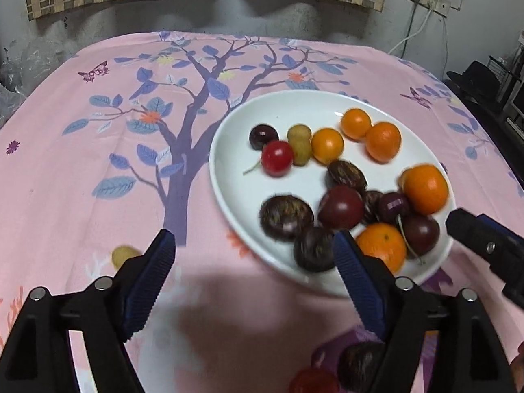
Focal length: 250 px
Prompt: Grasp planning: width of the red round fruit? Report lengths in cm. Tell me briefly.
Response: Roughly 2.9 centimeters.

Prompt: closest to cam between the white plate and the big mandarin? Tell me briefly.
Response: The big mandarin, I think.

